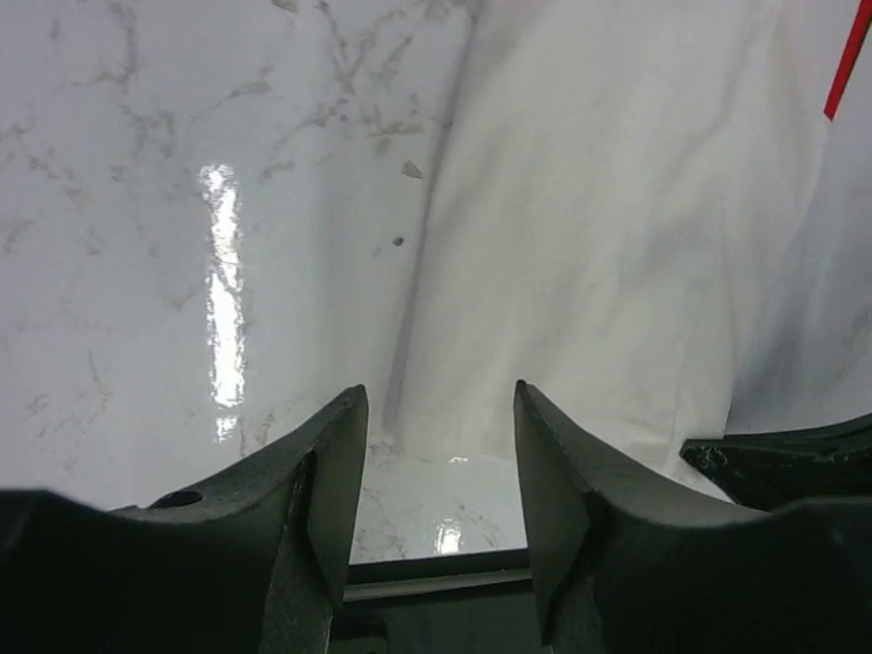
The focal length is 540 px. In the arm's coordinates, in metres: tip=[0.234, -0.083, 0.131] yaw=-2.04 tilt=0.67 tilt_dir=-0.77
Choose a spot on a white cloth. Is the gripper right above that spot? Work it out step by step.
White cloth: pixel (628, 173)
Spot straight below the gripper: (384, 310)
Gap right in the image ≈ 0.128 m
Gap up in the image ≈ 0.066 m
Image right, in the arm's axes = (cos(yaw), sin(yaw)) = (cos(-2.04), sin(-2.04)) = (-0.452, -0.892)
Image up, in the arm's axes = (-sin(yaw), cos(yaw)) = (0.892, -0.452)
Move = gap right × image right + gap up × image up = 0.128 × (-0.452, -0.892) + 0.066 × (0.892, -0.452) = (0.001, -0.144) m
New position = tip + move = (0.234, -0.083) + (0.001, -0.144) = (0.235, -0.227) m
Length of the move = √(0.001² + (-0.144)²) = 0.144 m
Lined up (within 0.02 m)? 0.144 ≥ 0.02, so no
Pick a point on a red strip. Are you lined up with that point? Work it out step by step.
Red strip: pixel (849, 60)
Spot straight below the gripper: (384, 310)
Gap right in the image ≈ 0.252 m
Gap up in the image ≈ 0.126 m
Image right, in the arm's axes = (cos(yaw), sin(yaw)) = (cos(-2.04), sin(-2.04)) = (-0.452, -0.892)
Image up, in the arm's axes = (-sin(yaw), cos(yaw)) = (0.892, -0.452)
Move = gap right × image right + gap up × image up = 0.252 × (-0.452, -0.892) + 0.126 × (0.892, -0.452) = (-0.002, -0.282) m
New position = tip + move = (0.234, -0.083) + (-0.002, -0.282) = (0.232, -0.365) m
Length of the move = √((-0.002)² + (-0.282)²) = 0.282 m
Lined up (within 0.02 m)? 0.282 ≥ 0.02, so no
